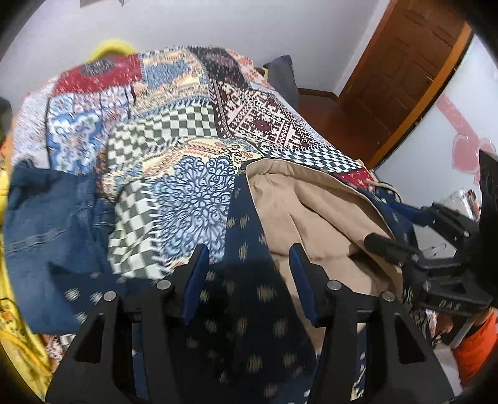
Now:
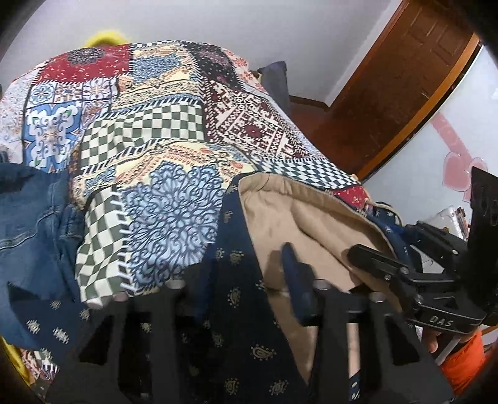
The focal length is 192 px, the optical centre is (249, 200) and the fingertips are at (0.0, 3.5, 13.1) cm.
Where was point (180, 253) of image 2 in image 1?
[202, 227]
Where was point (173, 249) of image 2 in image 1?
[197, 224]
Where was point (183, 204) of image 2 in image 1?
[203, 188]
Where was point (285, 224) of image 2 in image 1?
[289, 200]
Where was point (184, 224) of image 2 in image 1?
[205, 204]
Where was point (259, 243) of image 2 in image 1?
[266, 214]
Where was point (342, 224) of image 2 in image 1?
[338, 198]
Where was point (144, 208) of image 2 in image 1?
[171, 195]
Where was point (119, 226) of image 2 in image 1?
[148, 211]
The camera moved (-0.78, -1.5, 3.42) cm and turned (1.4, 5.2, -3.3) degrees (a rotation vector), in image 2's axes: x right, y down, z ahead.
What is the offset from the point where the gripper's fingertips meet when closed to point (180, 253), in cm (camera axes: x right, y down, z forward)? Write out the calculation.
In image 1: (202, 227)
Lens distortion: too large to triangulate
Depth by eye ≈ 14.5 cm
Right of the camera ≈ -5.7 cm
Down from the camera ≈ 4.3 cm
From the fingertips = (right, down, depth) − fingertips = (-5.7, 4.3, 14.5) − (0.0, 3.5, 13.1) = (-5.7, 0.8, 1.4) cm
Between the fingers? no
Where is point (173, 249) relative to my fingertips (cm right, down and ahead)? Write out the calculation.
In image 1: (197, 224)
Lens distortion: too large to triangulate
Depth by eye ≈ 14.5 cm
Right of the camera ≈ -6.3 cm
Down from the camera ≈ 4.0 cm
From the fingertips = (right, down, depth) − fingertips = (-6.3, 4.0, 14.5) − (0.0, 3.5, 13.1) = (-6.3, 0.5, 1.4) cm
Between the fingers? no
